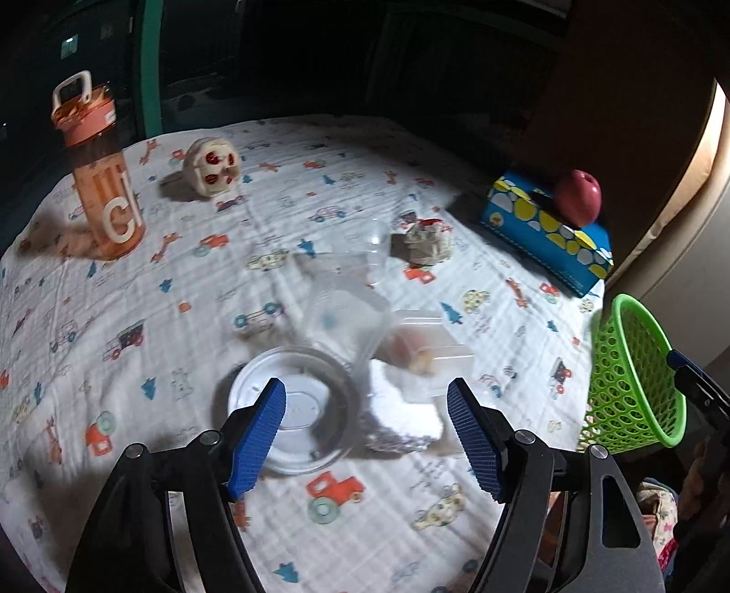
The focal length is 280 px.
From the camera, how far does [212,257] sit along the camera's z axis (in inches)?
10.82

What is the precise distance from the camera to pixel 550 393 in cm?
24.5

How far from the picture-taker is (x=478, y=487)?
0.181 meters

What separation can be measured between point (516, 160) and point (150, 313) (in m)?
0.639

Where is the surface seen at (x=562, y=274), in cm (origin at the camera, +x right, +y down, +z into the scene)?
(31.3, -5.6, 36.3)

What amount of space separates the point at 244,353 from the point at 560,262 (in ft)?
1.438

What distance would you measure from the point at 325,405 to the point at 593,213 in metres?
0.428

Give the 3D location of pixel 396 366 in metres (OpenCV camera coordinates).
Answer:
(0.025, 0.044, 0.219)

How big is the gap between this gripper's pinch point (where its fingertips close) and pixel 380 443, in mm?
67

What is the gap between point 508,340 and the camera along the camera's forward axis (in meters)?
0.282

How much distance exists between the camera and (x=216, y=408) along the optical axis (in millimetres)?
188

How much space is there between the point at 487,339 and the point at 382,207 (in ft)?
0.768

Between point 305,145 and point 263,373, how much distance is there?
0.479 metres

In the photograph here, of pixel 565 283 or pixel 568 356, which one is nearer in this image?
pixel 568 356

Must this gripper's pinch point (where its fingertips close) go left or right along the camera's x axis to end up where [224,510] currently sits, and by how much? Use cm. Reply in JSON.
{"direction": "left", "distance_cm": 3.2}

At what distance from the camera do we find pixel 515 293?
13.08 inches

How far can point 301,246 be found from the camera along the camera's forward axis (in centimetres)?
30.9

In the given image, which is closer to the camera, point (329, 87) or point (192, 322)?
point (192, 322)

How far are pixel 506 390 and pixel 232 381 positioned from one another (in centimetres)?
24.9

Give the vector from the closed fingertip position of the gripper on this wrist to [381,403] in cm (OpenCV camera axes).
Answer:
(1.1, 2.7, 4.9)

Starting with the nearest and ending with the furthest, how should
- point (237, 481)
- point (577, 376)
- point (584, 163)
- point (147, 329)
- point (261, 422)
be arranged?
point (237, 481), point (261, 422), point (147, 329), point (577, 376), point (584, 163)

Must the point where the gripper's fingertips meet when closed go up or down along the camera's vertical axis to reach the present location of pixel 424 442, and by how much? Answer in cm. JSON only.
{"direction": "down", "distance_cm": 5.9}

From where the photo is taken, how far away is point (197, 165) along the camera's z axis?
0.943 feet

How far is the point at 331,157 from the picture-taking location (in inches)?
18.47

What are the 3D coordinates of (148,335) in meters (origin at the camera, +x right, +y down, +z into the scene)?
(-0.203, 0.023, 0.206)

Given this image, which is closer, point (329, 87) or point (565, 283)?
point (565, 283)

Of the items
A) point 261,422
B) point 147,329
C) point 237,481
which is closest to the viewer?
point 237,481
